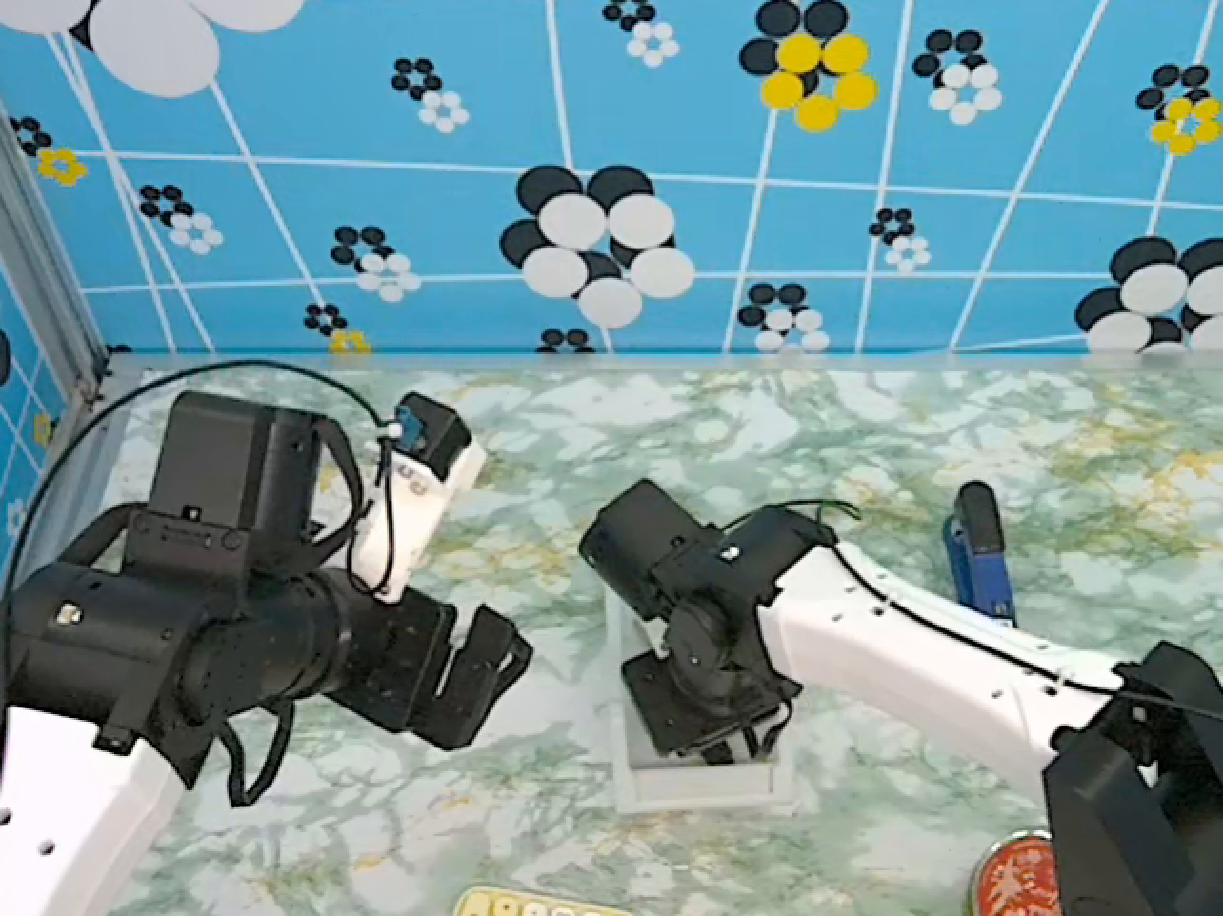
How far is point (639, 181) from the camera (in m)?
1.13
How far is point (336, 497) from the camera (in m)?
1.14
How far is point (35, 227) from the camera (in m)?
1.14
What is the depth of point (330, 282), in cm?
120.4
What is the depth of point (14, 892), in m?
0.44
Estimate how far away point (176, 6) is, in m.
1.01
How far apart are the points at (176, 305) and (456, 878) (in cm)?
58.7
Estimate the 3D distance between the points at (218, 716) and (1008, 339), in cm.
91.2
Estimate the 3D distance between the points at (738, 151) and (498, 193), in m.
0.20
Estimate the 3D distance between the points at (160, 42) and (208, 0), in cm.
5.4
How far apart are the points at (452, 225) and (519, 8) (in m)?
0.21
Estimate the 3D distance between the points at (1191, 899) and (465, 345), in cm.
84.3
